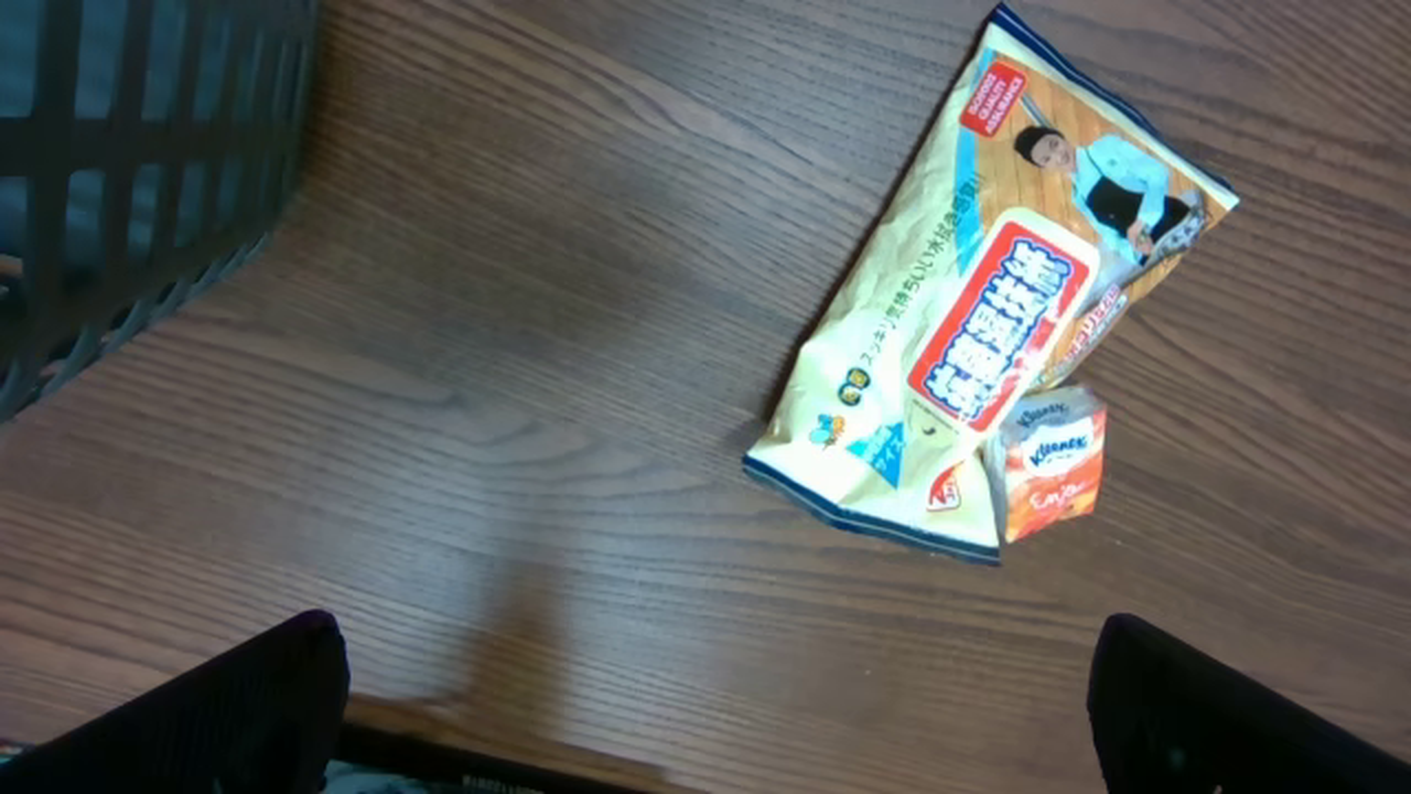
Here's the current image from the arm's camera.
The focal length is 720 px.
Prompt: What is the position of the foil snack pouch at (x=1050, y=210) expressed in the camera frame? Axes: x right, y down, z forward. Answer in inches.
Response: (6.1, -3.4, 12.7)

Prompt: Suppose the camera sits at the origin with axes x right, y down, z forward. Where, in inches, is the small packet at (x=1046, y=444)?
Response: (6.3, 0.9, 13.5)

